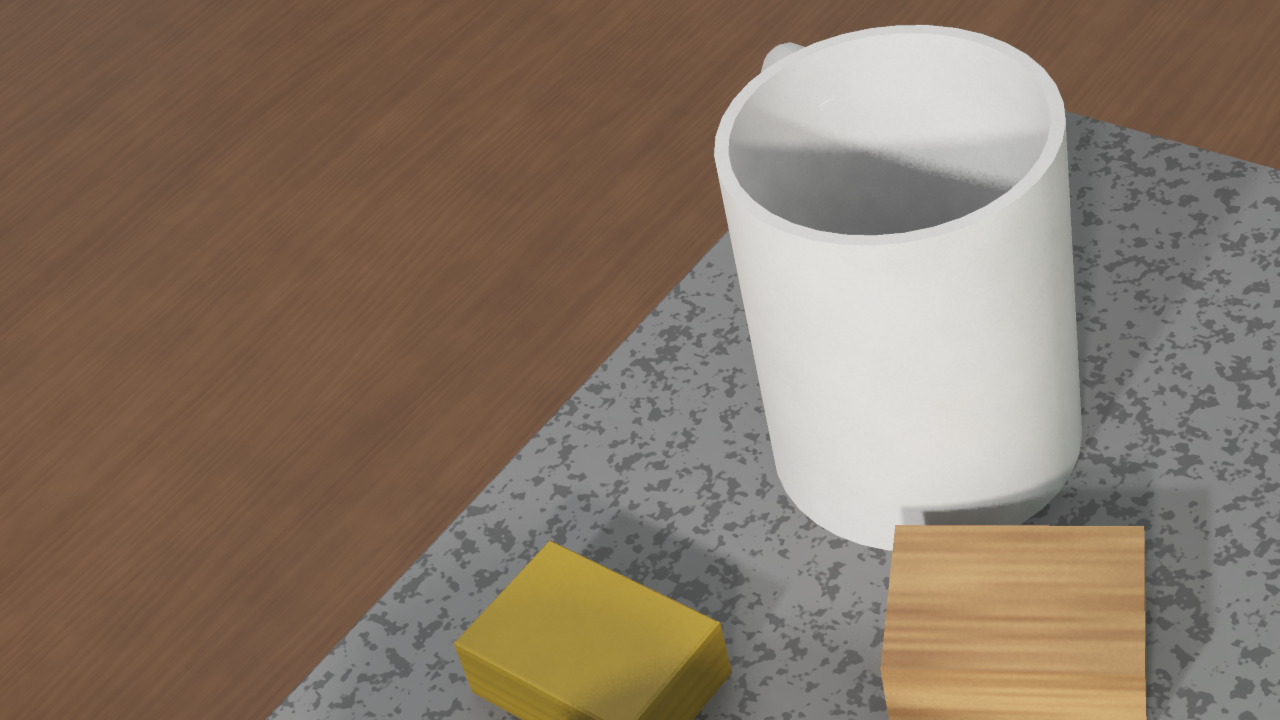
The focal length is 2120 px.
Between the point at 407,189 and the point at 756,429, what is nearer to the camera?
the point at 756,429

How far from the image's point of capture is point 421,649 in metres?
0.487

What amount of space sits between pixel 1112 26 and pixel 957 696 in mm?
1591

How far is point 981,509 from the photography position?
47.3cm

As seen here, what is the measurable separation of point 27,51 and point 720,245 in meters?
1.824

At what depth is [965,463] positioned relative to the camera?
46.2cm

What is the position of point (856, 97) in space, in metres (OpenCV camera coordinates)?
(0.049, -0.059, 0.479)

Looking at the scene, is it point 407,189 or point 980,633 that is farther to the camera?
point 407,189

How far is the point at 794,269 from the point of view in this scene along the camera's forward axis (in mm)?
432

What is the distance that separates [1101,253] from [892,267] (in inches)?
5.40

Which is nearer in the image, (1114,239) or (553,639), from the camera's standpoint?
(553,639)

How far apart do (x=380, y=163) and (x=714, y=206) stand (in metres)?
0.339

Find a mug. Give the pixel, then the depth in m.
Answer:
[918,319], 0.431 m

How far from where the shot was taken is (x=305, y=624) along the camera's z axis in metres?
1.590

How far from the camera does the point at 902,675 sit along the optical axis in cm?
43.3

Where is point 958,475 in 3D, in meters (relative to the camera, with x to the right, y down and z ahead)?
(0.070, 0.025, 0.464)

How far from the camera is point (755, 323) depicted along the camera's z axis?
462 millimetres

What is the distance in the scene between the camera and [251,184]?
2001 millimetres
